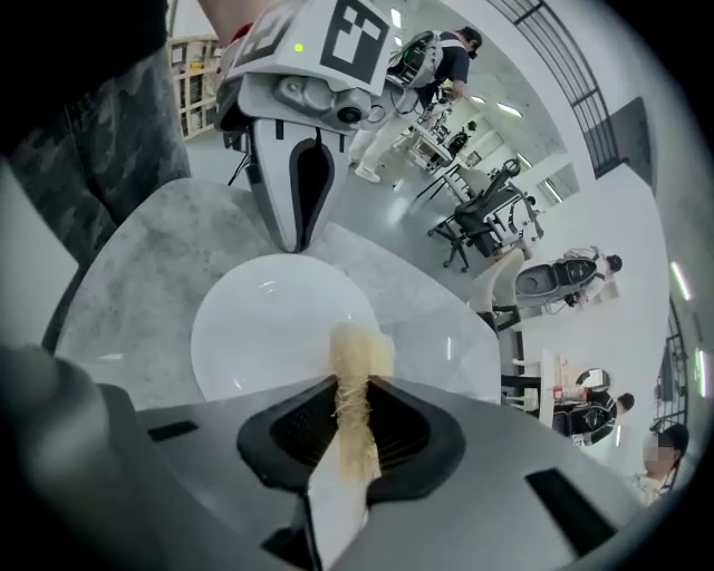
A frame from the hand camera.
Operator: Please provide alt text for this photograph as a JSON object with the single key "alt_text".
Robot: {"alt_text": "Fisheye view of a gripper holding a pale yellow, fibrous object, with a second gripper and several people in a workspace beyond."}
Operator: What's the distance to the sponge at x=357, y=355 from the camera position in millimeters?
Robot: 114
Operator: How long would a straight line from the point at x=336, y=232 to the sponge at x=357, y=355 be in millimeters?
Robot: 143
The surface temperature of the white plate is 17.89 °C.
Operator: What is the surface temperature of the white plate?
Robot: The surface temperature of the white plate is 17.89 °C.
Operator: What distance is the point at x=485, y=207 from the camera at in millimeters?
Robot: 1430
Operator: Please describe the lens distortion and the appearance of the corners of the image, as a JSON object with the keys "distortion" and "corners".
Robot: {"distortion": "strong fisheye curvature", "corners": "dark"}
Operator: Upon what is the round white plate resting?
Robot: The round white plate is resting on a grey, marbled tabletop.
Operator: Compute the depth of the plate at x=256, y=335 in camera coordinates. (in millimeters)
Robot: 122
